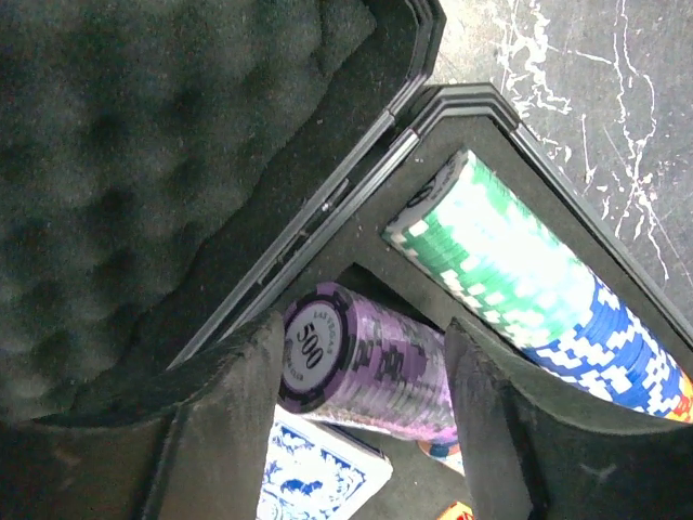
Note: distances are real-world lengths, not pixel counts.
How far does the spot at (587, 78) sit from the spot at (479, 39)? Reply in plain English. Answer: About 2.1 inches, straight-line.
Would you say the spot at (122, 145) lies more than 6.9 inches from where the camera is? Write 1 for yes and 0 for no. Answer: 0
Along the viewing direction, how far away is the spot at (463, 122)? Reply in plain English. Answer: About 5.7 inches.
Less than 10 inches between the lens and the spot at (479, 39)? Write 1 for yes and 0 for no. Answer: 1
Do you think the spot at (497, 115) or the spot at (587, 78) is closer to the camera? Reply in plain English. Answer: The spot at (497, 115), it seems.
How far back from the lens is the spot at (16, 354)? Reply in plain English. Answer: The spot at (16, 354) sits about 5.3 inches away.
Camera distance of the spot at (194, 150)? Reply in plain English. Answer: It's 5.1 inches away.
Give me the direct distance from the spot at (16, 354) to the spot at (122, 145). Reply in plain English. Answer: It comes to 2.7 inches.
